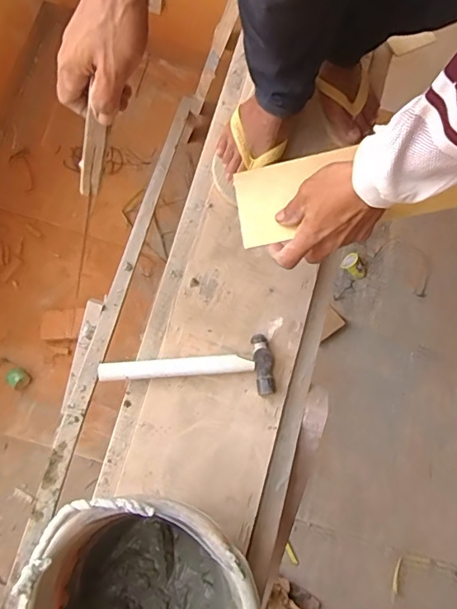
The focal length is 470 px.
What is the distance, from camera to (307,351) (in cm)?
75.4

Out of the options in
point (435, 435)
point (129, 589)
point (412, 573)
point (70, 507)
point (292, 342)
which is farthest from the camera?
point (435, 435)

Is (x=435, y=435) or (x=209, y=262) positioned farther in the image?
(x=435, y=435)

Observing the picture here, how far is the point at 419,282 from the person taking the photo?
1885 mm

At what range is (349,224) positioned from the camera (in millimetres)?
467

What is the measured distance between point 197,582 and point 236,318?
14.50 inches

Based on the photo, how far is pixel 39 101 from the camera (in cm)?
175.9

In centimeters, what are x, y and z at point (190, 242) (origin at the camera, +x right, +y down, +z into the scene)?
(-6.0, -10.0, 76.1)

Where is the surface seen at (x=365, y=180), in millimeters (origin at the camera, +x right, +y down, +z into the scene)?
(121, -110, 419)

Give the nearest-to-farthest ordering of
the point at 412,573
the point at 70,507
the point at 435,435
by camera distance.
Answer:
the point at 70,507, the point at 412,573, the point at 435,435

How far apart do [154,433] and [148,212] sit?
2.546 ft

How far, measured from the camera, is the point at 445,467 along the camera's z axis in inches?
70.00

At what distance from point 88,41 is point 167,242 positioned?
54.96 inches

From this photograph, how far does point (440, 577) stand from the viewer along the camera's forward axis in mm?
1647

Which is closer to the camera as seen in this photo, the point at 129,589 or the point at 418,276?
the point at 129,589

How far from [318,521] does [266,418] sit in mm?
1163

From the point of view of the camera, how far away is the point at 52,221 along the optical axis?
1719 millimetres

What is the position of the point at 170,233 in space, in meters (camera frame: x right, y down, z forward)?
(-0.221, -0.271, 1.793)

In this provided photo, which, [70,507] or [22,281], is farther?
[22,281]

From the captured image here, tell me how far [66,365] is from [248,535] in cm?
113.0

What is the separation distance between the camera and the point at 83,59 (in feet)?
1.292

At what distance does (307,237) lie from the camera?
0.478m

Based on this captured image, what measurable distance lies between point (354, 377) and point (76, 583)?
1.369 metres
